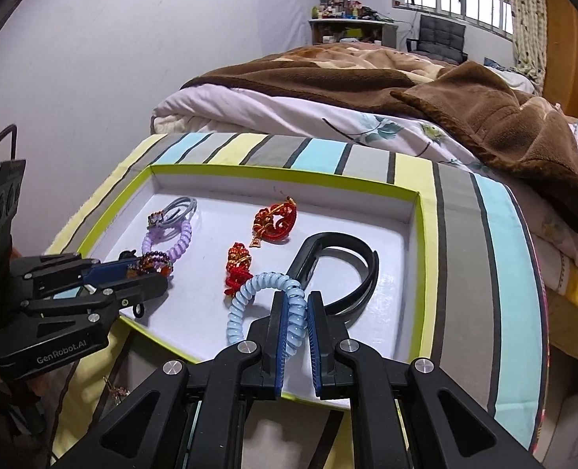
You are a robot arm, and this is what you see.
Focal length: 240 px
Looking at the surface at 373,195 and the surface at 103,129, what sits nearer the lens is the surface at 373,195.
The camera is separated from the surface at 298,114 by 43 cm.
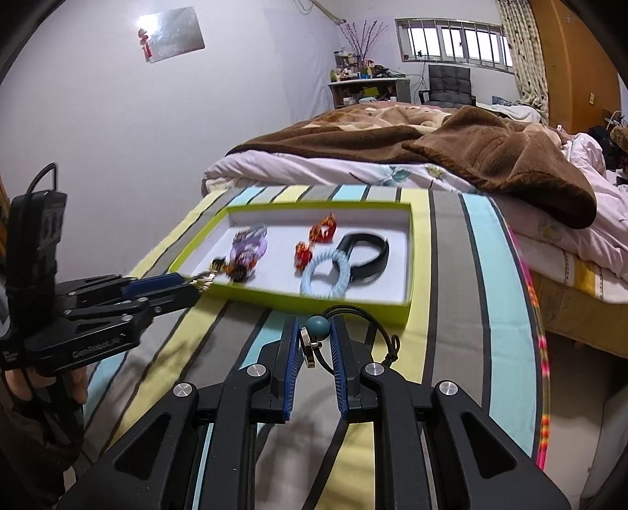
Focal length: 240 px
Looking at the surface at 484,209 and the surface at 238,110, what sits nearer the lens is the surface at 484,209.
The camera is separated from the surface at 353,288 by 23 cm.
